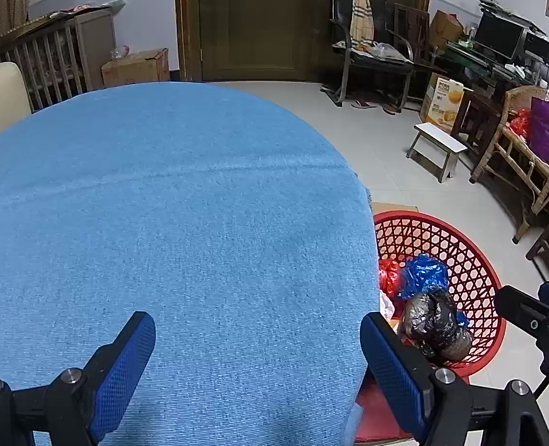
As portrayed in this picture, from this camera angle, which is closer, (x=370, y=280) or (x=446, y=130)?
(x=370, y=280)

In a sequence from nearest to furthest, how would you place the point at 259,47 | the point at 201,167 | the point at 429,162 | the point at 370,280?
the point at 370,280
the point at 201,167
the point at 429,162
the point at 259,47

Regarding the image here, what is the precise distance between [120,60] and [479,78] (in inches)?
113.77

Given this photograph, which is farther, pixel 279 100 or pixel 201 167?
pixel 279 100

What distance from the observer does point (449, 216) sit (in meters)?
1.281

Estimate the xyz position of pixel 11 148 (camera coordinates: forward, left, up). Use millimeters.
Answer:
(399, 519, 159)

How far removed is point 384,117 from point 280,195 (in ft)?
6.845

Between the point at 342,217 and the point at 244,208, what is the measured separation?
102mm

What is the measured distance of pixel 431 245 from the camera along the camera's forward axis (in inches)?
15.05

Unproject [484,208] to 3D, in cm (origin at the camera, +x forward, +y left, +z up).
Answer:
(136.3, -119.7, 9.8)

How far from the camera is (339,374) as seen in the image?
0.185 m

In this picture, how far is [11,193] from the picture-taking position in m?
0.303

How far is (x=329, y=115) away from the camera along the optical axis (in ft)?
6.417

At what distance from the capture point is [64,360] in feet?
0.544

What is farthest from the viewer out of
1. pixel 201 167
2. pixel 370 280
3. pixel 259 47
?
pixel 259 47

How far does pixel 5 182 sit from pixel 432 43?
120.32 inches

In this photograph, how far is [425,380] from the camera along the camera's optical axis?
68 millimetres

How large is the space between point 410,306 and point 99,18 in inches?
97.21

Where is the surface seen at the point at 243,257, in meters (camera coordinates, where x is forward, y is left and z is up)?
(0.255, 0.027, -0.030)

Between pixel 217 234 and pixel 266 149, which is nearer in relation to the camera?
pixel 217 234

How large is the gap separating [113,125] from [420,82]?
272.1 centimetres

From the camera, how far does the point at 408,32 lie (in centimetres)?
208.7

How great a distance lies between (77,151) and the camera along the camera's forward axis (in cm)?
37.9
